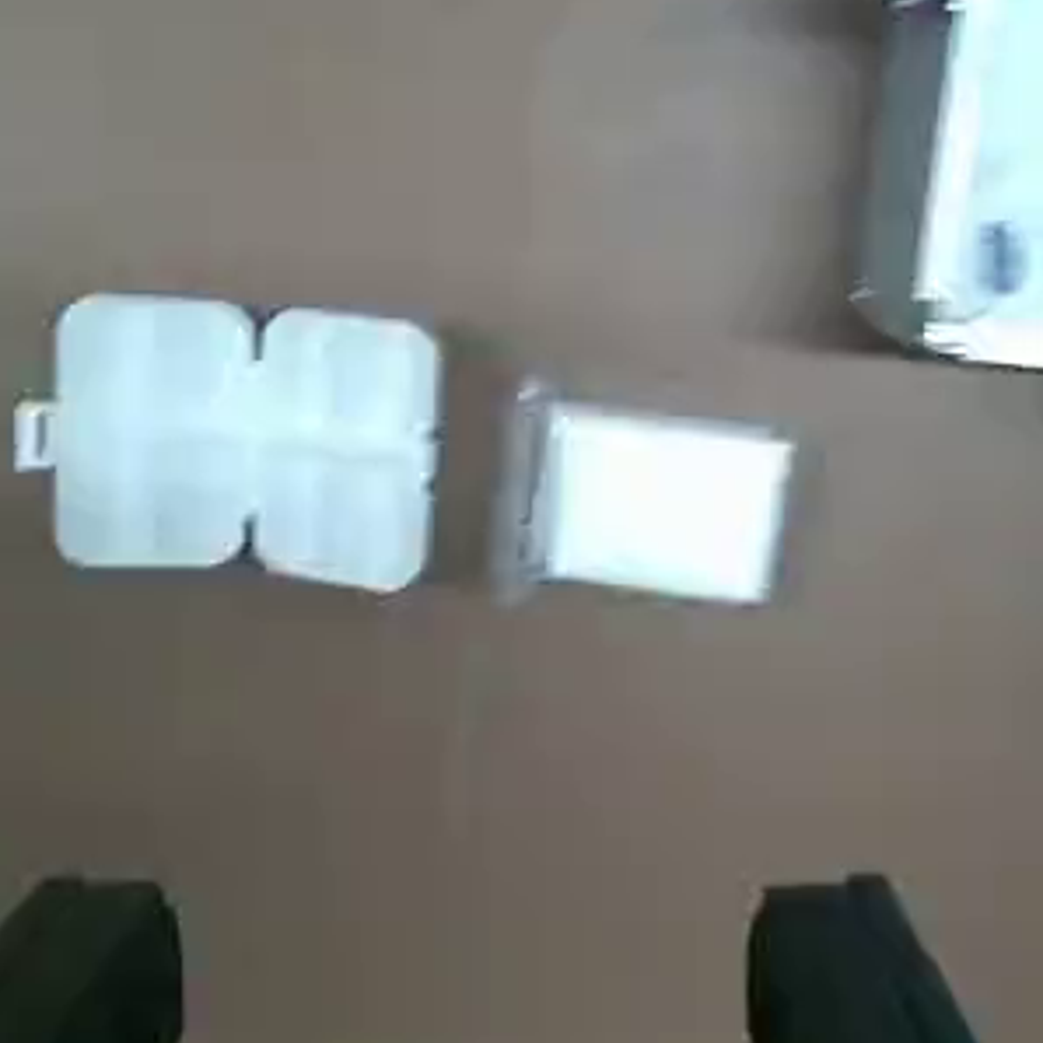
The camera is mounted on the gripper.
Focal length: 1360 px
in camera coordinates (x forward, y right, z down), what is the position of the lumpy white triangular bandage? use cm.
(56.0, -12.7, -1.8)

